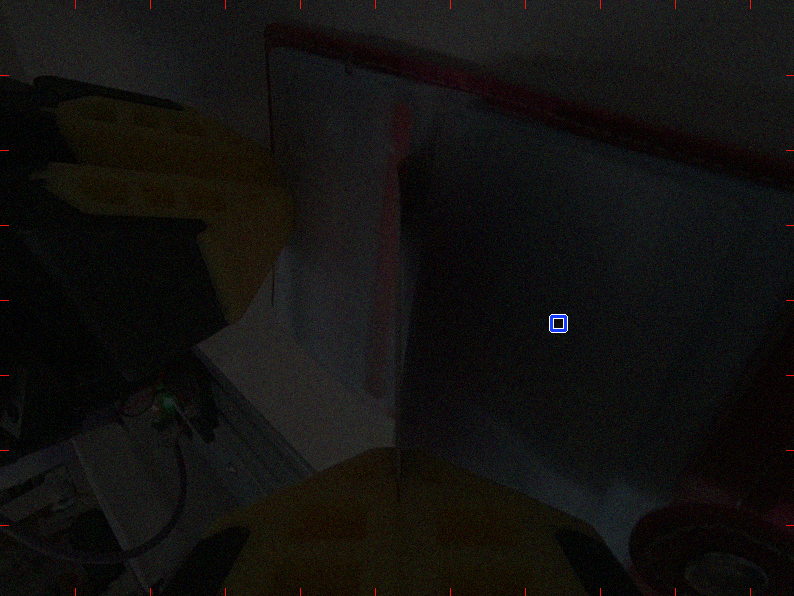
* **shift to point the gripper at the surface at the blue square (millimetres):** 32 to the right, 23 up
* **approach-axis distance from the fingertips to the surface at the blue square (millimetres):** 18
